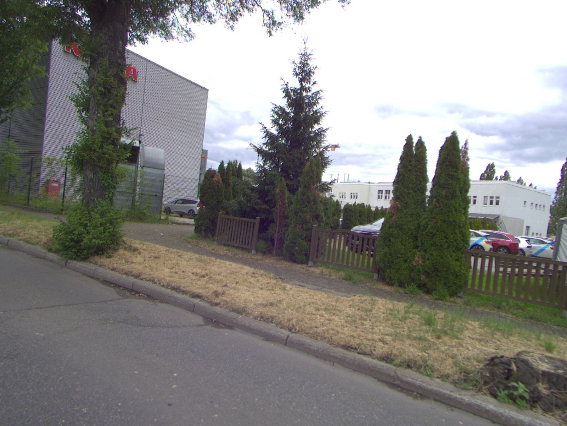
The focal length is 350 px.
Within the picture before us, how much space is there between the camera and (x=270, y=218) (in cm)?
1228

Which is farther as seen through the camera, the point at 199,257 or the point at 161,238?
the point at 161,238

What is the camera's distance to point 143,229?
1616 centimetres

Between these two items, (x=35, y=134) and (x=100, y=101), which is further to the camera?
(x=35, y=134)

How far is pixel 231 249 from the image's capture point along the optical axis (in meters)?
11.4

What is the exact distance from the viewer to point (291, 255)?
10068mm

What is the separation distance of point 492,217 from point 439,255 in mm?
57885

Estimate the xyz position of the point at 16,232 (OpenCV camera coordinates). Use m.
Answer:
(-7.17, 0.51, 9.64)

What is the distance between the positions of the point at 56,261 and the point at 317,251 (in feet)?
20.5

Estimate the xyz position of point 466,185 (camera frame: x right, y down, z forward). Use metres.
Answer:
(4.17, -0.60, 7.86)

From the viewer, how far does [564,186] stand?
2999 inches

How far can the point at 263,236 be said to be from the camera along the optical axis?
11.9 m

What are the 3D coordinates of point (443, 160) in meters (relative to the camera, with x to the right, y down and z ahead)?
(3.65, -1.15, 7.89)

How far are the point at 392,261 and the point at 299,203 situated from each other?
10.3ft

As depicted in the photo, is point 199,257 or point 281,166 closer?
point 199,257

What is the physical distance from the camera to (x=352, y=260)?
10.9m

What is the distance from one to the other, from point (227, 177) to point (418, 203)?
31.9 ft

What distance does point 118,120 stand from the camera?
8.08 m

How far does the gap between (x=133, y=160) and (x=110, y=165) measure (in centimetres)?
1305

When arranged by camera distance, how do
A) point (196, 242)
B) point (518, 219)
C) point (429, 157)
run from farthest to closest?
1. point (518, 219)
2. point (196, 242)
3. point (429, 157)

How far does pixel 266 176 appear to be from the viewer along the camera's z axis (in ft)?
39.8

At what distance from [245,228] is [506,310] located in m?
8.60

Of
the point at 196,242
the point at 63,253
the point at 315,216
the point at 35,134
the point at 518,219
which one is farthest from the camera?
the point at 518,219
